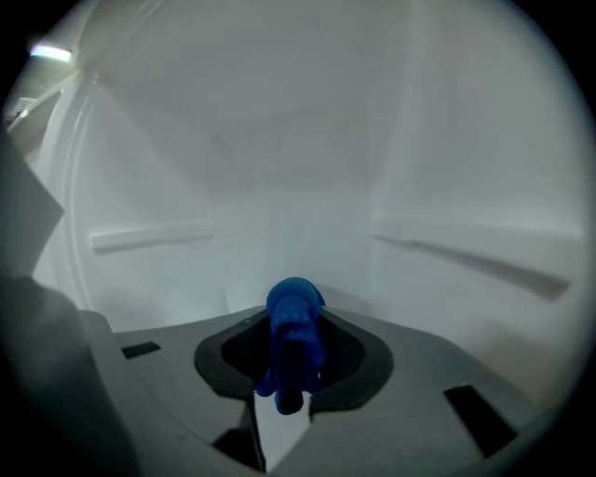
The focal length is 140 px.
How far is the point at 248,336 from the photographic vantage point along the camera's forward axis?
65 mm

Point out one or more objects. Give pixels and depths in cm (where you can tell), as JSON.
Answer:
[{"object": "cloth", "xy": [294, 336]}, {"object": "white back wall", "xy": [278, 177], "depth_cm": 15.3}]

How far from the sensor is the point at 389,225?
132 millimetres

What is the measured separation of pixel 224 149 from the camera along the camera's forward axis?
0.517 feet

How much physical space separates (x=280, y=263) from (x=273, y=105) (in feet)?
0.639

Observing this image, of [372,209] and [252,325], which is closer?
[252,325]

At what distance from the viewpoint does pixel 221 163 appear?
6.38 inches

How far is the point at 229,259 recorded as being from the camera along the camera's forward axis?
18.0 cm

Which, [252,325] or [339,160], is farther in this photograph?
[339,160]

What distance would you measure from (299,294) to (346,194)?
4.29 inches

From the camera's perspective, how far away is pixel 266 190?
0.517 ft

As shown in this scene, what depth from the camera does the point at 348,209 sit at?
143 mm

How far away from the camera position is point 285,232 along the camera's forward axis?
160 millimetres

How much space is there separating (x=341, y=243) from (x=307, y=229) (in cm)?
4.0

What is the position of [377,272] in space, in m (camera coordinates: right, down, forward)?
(0.088, 0.042, 0.143)

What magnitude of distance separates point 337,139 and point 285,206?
0.094 m

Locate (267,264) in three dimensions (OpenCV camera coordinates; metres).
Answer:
(-0.039, 0.036, 0.169)

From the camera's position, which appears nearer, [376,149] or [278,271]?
[376,149]
